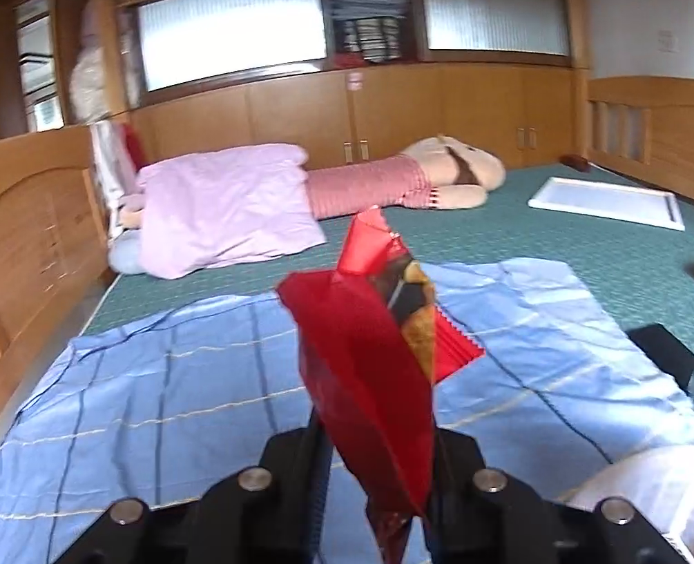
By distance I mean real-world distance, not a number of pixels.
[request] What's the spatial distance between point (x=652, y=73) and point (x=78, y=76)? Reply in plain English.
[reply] Measured point to point, point (x=652, y=73) and point (x=78, y=76) are 2305 mm apart.
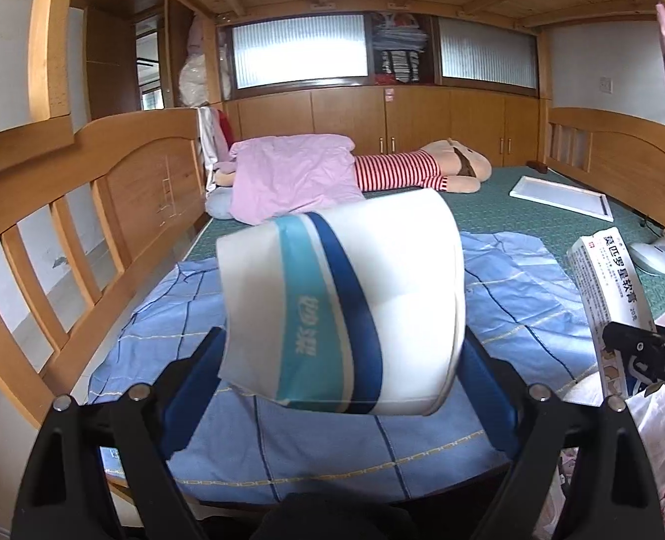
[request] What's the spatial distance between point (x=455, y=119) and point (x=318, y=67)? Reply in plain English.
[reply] Measured point to point, point (x=455, y=119) and point (x=318, y=67) are 825 mm apart.
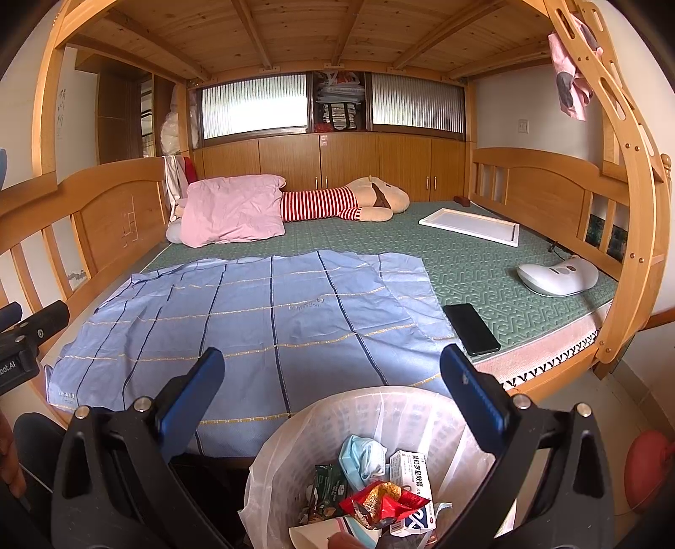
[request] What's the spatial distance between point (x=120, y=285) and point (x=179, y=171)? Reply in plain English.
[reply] Measured point to point, point (x=120, y=285) and point (x=179, y=171) are 788 mm apart.
